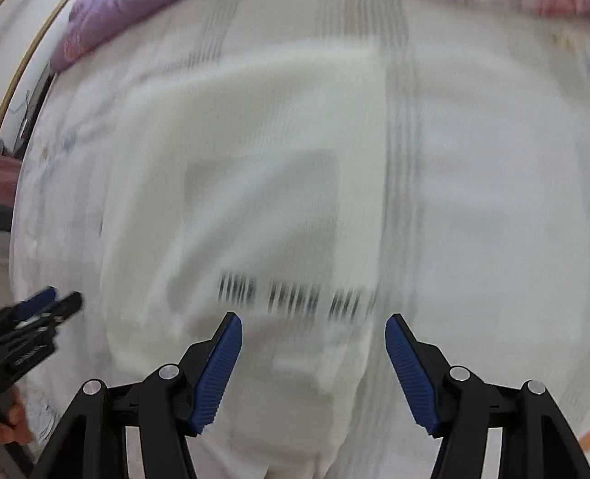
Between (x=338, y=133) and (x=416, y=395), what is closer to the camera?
(x=416, y=395)

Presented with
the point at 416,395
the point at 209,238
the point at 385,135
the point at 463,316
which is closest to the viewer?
the point at 416,395

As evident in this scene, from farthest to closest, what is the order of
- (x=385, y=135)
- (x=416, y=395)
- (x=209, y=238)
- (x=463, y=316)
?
1. (x=209, y=238)
2. (x=385, y=135)
3. (x=463, y=316)
4. (x=416, y=395)

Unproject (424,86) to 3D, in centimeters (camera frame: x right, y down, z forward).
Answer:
(10.8, -13.3, 19.7)

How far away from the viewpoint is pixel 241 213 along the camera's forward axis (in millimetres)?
231

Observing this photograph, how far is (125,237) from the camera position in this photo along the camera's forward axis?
0.941 ft

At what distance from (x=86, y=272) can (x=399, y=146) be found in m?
0.418

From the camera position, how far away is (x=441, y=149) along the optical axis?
0.185m

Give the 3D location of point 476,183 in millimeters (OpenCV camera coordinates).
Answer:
(132, -43, 173)

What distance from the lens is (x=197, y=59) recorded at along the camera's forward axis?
0.971 feet

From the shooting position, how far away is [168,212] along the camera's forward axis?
0.260m

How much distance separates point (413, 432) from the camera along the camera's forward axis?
0.555ft

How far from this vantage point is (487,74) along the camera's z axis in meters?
0.178

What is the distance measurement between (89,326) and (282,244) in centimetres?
32.7

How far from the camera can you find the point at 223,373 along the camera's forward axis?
0.311 ft

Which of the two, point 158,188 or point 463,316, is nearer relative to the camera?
point 463,316

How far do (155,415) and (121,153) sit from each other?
36.7cm

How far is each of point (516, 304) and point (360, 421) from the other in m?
0.150

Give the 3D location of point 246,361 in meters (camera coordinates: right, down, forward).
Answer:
(-0.042, 0.102, 0.220)

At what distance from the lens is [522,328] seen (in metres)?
0.151

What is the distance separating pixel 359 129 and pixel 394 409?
221mm

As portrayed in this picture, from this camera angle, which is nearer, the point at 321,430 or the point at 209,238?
the point at 321,430

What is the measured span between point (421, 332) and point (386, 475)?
13.5 centimetres
